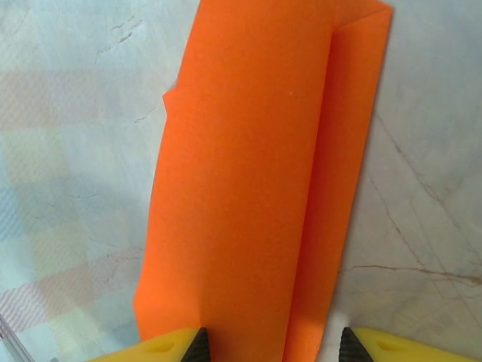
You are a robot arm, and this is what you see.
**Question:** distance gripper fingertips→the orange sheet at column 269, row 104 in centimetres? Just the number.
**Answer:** 5.9

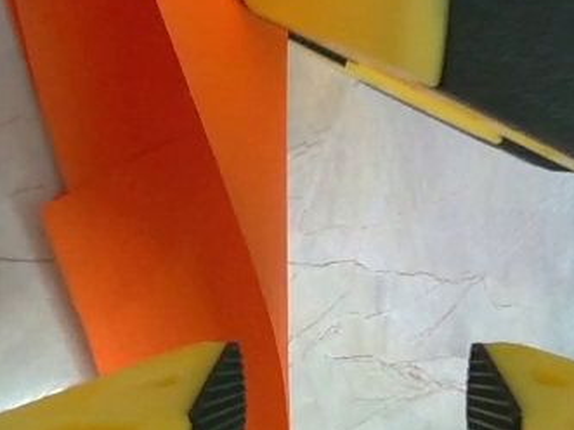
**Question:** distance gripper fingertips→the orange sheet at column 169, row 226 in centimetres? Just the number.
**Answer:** 4.7

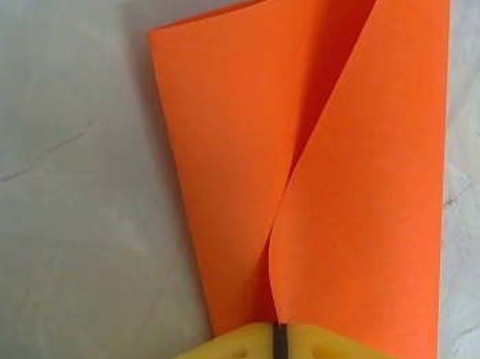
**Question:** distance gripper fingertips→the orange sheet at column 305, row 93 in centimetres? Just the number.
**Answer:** 4.5

